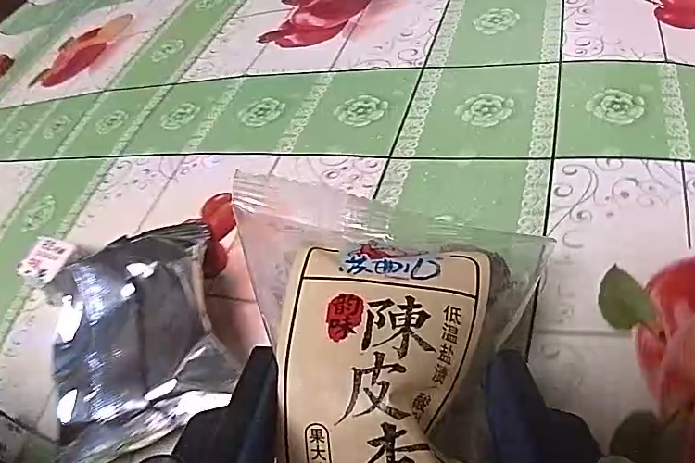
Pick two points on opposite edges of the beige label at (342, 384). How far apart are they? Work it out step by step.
True size ≈ 3.5 cm
Endpoints: (280, 385), (459, 384)
Apparent size = √((459 - 280)² + (385 - 384)²) = 179 px
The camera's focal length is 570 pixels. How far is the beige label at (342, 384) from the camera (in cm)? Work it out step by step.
Depth = focal length · true size / apparent size = 570 · 3.5 / 179 = 11.1 cm
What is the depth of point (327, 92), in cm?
25.0
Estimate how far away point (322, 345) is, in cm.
10.8
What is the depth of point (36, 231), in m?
0.239
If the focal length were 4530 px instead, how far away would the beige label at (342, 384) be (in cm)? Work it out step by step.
Depth = focal length · true size / apparent size = 4530 · 3.5 / 179 = 88.6 cm
